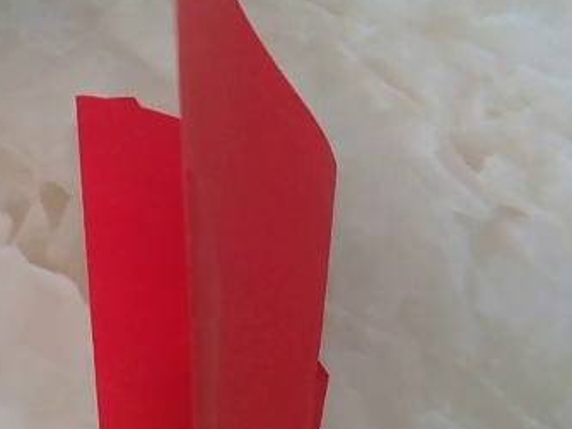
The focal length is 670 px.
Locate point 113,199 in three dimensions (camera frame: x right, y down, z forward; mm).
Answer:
(-45, -4, 172)

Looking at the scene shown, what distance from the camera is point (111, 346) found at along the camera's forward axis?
0.15 meters

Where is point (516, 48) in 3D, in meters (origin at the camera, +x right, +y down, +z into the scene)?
(0.073, -0.053, 0.223)

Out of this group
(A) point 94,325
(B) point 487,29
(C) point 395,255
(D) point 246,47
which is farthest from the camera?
(B) point 487,29

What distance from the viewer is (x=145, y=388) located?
0.15m

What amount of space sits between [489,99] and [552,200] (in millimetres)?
37

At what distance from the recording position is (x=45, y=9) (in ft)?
0.67

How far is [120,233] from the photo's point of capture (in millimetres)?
167

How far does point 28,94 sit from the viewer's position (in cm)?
18.6

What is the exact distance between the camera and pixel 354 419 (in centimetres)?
15.0

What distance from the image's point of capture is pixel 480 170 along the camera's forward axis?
0.19 metres

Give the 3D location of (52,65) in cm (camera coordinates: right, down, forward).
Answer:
(-7.0, -4.4, 19.3)

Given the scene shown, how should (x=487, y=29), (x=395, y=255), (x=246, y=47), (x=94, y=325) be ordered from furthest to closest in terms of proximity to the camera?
(x=487, y=29), (x=246, y=47), (x=395, y=255), (x=94, y=325)

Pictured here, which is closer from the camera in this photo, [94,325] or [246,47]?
[94,325]

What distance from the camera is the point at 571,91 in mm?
215

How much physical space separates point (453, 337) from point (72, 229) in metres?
0.10

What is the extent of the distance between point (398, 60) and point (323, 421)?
0.379 ft

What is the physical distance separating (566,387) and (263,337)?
0.235 ft

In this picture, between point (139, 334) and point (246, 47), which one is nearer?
point (139, 334)

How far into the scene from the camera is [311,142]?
0.633 feet

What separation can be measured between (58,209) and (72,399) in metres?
0.05

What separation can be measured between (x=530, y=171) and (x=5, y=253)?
0.469 ft
